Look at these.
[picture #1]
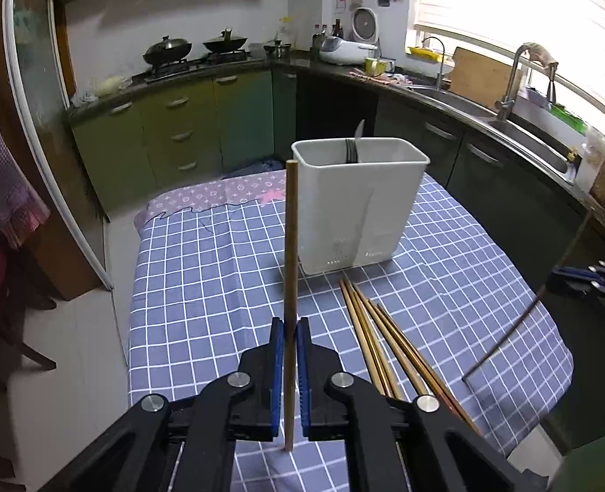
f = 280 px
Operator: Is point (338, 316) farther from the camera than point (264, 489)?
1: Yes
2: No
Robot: 1
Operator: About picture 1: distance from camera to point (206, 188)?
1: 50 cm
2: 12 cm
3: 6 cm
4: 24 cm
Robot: 1
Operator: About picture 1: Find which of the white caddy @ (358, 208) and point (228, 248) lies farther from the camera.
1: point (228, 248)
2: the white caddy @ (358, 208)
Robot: 1
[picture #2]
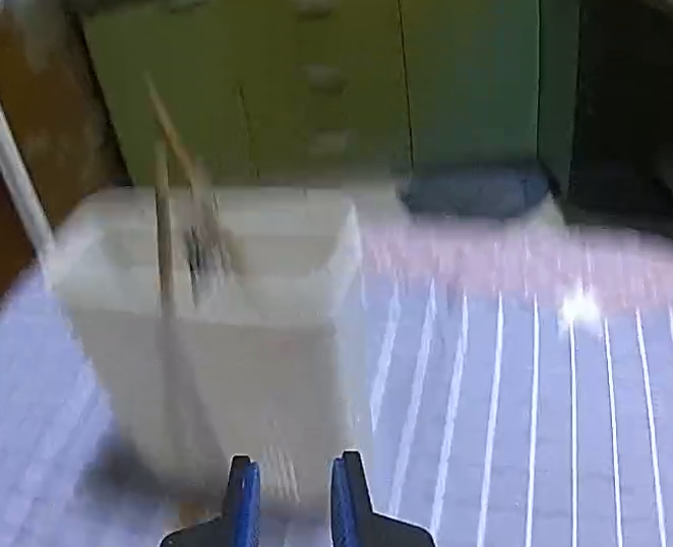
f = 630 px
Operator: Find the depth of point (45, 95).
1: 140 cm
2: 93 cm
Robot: 1
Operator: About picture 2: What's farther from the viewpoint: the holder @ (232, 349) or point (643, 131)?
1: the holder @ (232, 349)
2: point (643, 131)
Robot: 2
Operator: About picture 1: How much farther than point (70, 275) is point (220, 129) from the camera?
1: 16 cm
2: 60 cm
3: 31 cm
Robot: 2
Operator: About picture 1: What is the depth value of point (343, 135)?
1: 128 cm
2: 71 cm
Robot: 1
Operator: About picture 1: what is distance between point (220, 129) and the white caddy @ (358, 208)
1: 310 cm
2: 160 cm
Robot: 2
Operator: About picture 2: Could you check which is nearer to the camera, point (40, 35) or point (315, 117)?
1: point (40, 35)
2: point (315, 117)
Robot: 1
